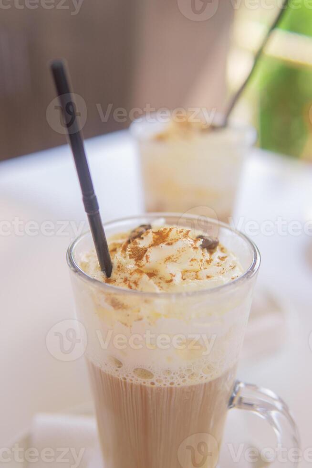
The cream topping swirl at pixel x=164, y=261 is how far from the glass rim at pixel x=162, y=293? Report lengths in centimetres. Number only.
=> 3.0
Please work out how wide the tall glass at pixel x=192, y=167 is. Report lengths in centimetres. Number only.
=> 7.2
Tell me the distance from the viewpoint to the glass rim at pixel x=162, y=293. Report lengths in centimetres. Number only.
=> 27.4
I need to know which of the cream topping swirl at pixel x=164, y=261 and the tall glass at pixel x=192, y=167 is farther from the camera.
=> tall glass
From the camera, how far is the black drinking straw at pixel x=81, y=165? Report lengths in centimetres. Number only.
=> 28.9
